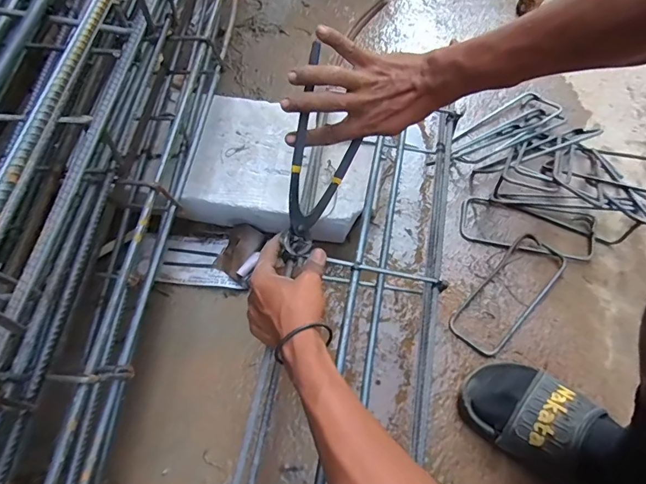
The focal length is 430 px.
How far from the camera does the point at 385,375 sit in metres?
0.56

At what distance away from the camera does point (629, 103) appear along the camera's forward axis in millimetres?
712

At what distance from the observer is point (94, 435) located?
422 mm

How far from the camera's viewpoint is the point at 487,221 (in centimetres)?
64.7

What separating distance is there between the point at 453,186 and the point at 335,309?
0.902 ft

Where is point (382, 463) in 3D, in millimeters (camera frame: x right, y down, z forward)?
(41, 153, 293)

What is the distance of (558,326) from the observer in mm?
576

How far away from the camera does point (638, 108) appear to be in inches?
27.98

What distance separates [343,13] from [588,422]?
0.82 m

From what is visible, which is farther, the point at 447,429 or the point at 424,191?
the point at 424,191

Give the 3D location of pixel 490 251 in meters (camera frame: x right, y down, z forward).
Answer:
(0.248, 0.014, 0.624)

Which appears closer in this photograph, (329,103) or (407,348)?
(329,103)

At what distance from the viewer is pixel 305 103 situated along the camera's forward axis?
0.41 meters

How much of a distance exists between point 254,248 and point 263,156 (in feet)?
0.45

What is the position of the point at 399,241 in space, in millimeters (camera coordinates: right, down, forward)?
(116, -1, 645)

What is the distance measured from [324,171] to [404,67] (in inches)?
8.45

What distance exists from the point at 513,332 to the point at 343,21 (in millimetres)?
674

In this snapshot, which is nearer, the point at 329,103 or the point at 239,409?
the point at 329,103

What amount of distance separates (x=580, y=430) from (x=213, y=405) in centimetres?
43.7

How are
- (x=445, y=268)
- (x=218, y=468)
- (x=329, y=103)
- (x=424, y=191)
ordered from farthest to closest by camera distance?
1. (x=424, y=191)
2. (x=445, y=268)
3. (x=218, y=468)
4. (x=329, y=103)

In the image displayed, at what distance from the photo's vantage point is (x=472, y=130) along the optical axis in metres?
0.72

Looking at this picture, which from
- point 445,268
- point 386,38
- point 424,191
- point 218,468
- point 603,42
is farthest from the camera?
point 386,38

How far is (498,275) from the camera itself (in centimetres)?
61.1
